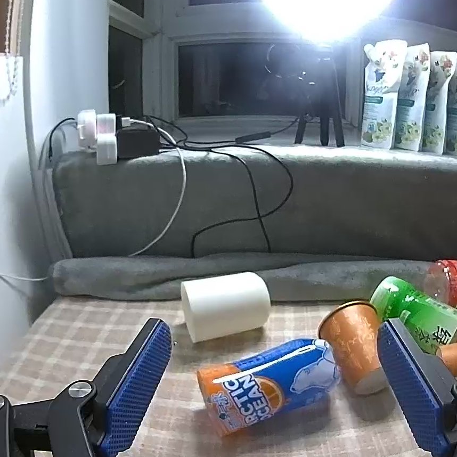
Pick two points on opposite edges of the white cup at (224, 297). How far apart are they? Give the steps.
Physical span ~ 7.0 cm
Edge pixels: (220, 275), (232, 334)
Span in the image = sqrt((232 - 220)**2 + (334 - 275)**2) = 60 px
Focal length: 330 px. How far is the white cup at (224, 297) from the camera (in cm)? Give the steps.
Distance from the camera = focal length * physical span / span in the image = 330 * 7.0 / 60 = 38.5 cm
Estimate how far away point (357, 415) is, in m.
0.277
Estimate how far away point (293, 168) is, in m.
0.438
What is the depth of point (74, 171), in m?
0.428
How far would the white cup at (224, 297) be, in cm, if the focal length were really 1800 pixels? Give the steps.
Distance from the camera = focal length * physical span / span in the image = 1800 * 7.0 / 60 = 210.0 cm
